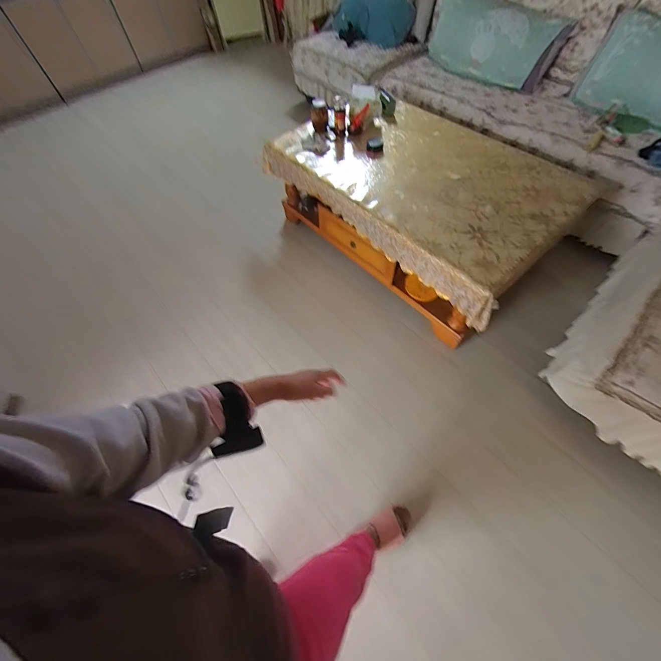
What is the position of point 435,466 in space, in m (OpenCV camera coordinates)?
(0.423, 0.549, 1.260)

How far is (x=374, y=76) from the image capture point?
2.172 meters

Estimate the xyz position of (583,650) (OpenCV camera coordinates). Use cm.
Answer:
(75.5, 95.5, 92.8)

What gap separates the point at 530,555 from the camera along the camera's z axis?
109.3 centimetres

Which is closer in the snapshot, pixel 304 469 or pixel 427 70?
pixel 304 469

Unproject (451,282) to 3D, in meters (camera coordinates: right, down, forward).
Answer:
(0.434, -0.172, 1.115)

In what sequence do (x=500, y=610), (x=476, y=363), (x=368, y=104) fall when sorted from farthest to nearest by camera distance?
(x=368, y=104), (x=476, y=363), (x=500, y=610)

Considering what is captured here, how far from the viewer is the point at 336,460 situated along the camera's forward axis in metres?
1.344

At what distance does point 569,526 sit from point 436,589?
0.546 metres

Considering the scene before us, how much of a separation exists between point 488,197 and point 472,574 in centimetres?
143.7

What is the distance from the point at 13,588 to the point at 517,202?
5.123ft

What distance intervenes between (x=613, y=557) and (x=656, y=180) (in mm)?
1530

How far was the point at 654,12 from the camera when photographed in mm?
1416

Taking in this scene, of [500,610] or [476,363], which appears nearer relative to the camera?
[500,610]

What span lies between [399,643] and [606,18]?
119.06 inches

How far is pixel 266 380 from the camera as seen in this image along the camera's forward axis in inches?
18.93

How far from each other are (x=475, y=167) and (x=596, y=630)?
1.721m

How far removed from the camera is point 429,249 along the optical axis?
1.122m

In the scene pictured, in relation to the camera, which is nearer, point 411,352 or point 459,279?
point 459,279

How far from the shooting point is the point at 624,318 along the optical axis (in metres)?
1.064

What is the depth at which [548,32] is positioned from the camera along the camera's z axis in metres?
1.649

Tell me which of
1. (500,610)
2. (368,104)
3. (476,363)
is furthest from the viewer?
(368,104)

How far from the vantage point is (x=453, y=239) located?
114.5 centimetres
